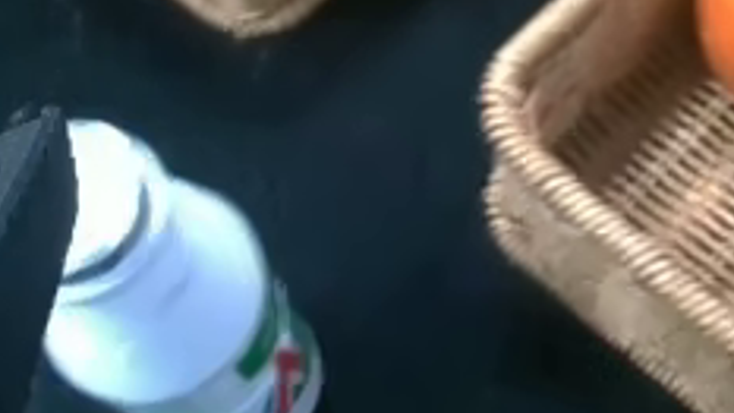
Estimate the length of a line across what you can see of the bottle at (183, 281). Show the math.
Real span ≈ 5.0 cm
Edges: (101, 403), (234, 207)
Span in pixels = √((234 - 101)² + (403 - 207)²) = 237 px
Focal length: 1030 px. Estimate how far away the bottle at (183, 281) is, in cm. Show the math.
Depth = focal length × real span / span in pixels = 1030 × 5.0 / 237 = 21.7 cm
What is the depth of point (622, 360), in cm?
30.2
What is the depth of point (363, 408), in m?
0.306
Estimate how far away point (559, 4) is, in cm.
27.3
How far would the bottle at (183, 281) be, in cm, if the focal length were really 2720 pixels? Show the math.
Depth = focal length × real span / span in pixels = 2720 × 5.0 / 237 = 57.4 cm
